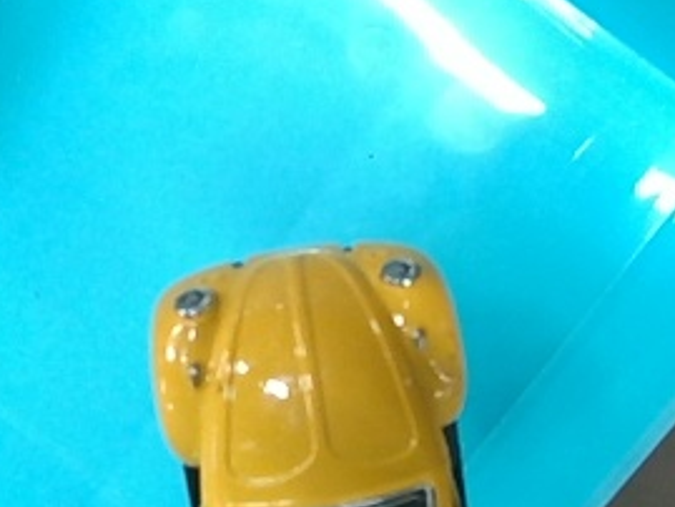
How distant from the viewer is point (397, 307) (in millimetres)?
154

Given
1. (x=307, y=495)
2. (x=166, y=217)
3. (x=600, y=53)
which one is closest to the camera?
(x=307, y=495)

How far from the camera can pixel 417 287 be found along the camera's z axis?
15.5 cm

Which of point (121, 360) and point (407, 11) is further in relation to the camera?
point (121, 360)

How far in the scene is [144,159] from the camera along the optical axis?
0.334 meters

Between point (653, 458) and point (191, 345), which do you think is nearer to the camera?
point (191, 345)

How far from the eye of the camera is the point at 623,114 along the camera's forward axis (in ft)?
1.006

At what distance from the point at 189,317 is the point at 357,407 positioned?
3.0 centimetres

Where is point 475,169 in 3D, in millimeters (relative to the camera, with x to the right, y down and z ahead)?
(45, -27, 317)

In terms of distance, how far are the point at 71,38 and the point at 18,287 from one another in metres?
0.088

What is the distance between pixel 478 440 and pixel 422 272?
7.26 inches

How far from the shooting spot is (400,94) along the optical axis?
31.8 centimetres

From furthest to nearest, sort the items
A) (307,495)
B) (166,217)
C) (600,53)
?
1. (166,217)
2. (600,53)
3. (307,495)

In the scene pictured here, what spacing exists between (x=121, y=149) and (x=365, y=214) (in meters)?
0.086

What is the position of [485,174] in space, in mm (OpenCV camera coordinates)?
(49, -26, 316)

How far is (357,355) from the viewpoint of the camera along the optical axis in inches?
5.74

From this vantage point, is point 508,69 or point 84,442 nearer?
point 508,69

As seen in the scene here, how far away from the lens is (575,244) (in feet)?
1.031

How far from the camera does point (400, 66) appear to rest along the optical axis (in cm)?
31.7

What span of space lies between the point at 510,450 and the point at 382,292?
0.164m

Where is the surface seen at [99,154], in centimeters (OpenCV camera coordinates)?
(-8.0, -3.3, 33.6)

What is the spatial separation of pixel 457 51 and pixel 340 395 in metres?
0.195

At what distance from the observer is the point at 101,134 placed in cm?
33.6
